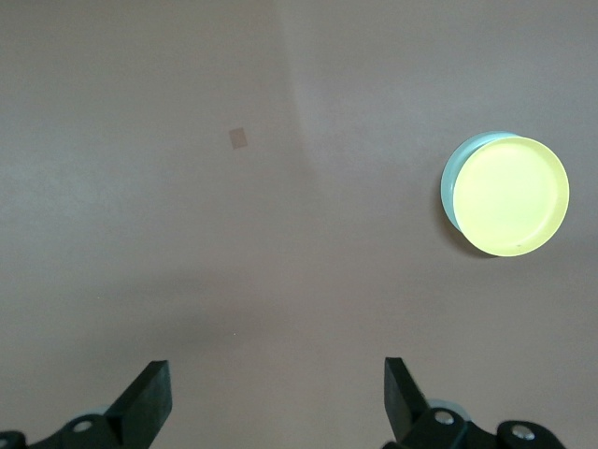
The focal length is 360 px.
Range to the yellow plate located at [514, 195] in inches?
22.6
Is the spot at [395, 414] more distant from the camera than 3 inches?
yes
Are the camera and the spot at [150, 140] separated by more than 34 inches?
no
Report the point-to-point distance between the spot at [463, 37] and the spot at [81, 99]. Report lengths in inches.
23.8
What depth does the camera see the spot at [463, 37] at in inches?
22.2
